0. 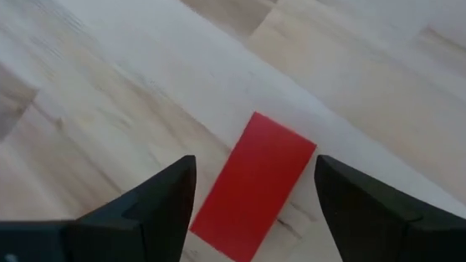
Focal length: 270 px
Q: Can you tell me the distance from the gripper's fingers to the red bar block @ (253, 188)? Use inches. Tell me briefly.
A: 0.4 inches.
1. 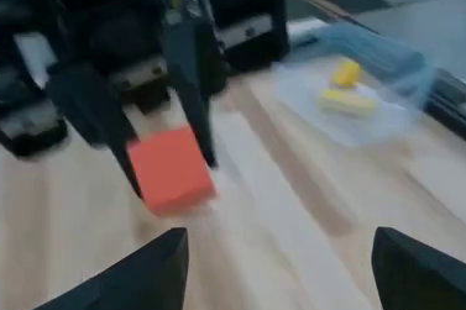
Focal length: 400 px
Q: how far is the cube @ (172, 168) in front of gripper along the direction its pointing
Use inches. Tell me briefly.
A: About 2.7 inches, forward only.
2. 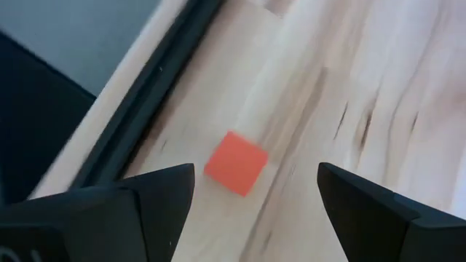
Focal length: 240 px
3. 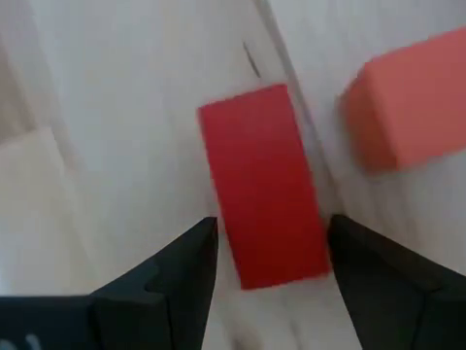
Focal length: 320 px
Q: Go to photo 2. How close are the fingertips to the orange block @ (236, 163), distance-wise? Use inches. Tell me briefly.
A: roughly 1.1 inches
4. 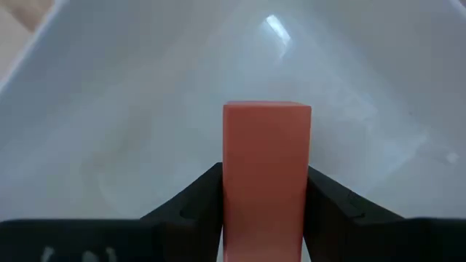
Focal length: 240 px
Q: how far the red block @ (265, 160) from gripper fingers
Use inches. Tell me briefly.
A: 1.2 inches, roughly.
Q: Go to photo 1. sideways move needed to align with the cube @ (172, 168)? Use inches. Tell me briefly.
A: Looks like 1.7 inches to the left.
